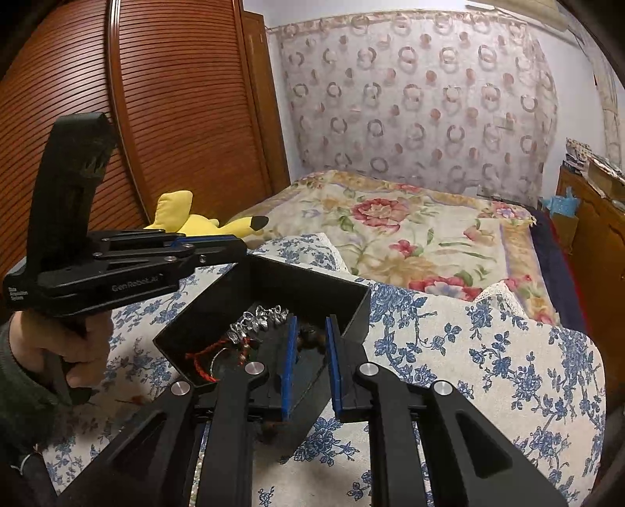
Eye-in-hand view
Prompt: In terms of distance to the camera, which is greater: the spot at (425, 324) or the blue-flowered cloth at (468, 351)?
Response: spot at (425, 324)

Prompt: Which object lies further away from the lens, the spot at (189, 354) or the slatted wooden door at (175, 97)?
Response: slatted wooden door at (175, 97)

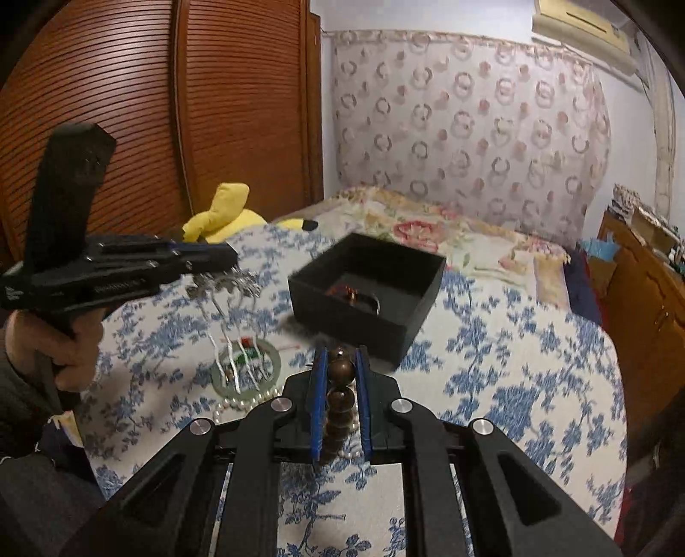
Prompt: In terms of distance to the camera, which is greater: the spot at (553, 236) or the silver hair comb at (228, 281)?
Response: spot at (553, 236)

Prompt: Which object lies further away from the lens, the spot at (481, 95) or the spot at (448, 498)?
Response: spot at (481, 95)

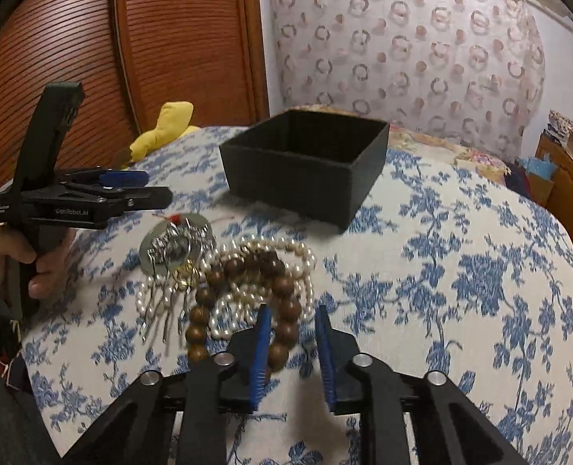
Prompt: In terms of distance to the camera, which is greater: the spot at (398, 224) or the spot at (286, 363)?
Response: spot at (398, 224)

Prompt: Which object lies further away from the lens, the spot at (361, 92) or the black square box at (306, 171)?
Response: spot at (361, 92)

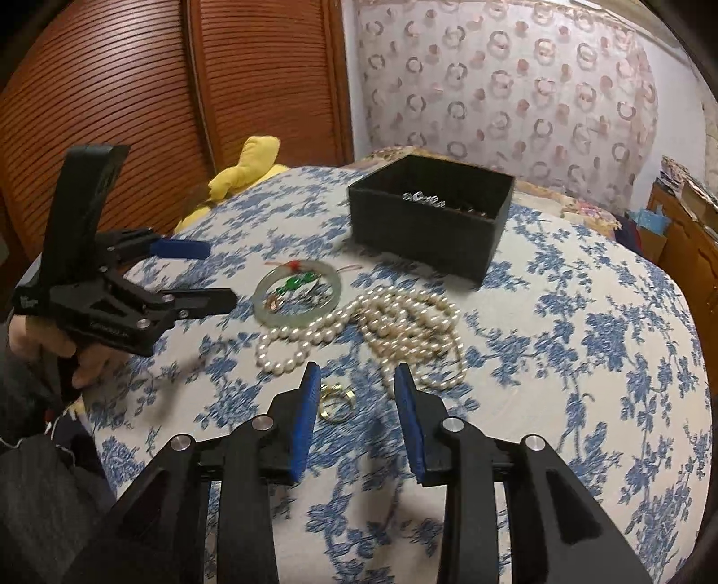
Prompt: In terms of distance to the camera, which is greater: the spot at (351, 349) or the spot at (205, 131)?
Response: spot at (205, 131)

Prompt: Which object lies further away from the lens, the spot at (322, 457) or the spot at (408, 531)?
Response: spot at (322, 457)

